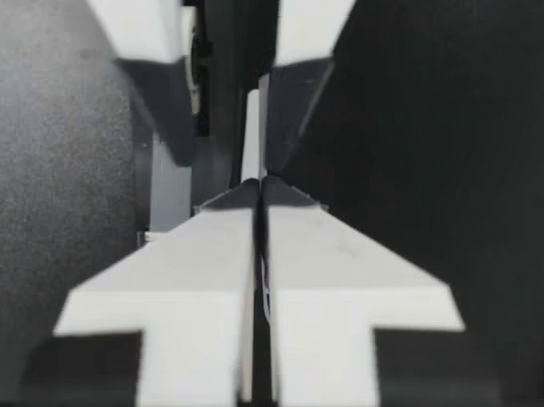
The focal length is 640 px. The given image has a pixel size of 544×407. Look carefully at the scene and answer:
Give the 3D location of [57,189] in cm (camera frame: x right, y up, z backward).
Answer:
(-12.3, 0.8, -36.1)

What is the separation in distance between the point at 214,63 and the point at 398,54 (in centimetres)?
10.0

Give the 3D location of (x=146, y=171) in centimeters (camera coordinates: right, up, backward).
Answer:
(-6.1, 1.6, -30.7)

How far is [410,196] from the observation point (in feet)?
1.138

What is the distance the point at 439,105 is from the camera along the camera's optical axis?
33.7 centimetres

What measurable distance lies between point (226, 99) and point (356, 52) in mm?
78

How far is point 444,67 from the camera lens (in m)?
0.334

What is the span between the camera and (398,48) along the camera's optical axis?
33.4cm

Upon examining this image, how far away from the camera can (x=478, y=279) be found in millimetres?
353

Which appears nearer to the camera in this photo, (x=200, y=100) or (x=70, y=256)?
(x=200, y=100)

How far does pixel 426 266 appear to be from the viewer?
0.353 metres

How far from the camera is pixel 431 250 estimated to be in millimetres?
352

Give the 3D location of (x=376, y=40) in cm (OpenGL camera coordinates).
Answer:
(5.5, 8.5, -33.4)

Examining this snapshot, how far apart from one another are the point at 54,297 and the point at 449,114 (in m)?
0.247

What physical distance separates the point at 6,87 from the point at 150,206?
0.124m

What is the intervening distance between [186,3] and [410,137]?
0.136 meters

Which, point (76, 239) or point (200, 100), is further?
point (76, 239)

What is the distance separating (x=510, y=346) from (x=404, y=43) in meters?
0.177

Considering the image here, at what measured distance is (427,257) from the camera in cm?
35.2

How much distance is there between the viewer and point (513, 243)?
0.348 metres
